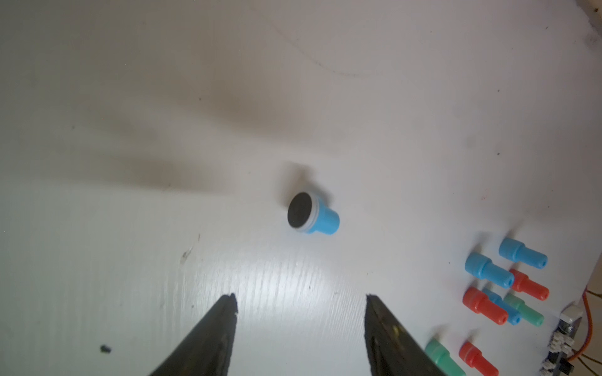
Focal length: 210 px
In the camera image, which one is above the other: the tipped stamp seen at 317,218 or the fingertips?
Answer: The tipped stamp seen at 317,218.
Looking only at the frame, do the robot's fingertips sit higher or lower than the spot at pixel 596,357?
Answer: Higher.
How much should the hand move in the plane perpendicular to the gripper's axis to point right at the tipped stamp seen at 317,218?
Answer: 11 mm right, then 12 mm up.
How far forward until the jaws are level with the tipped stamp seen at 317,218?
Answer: Roughly 47 mm.
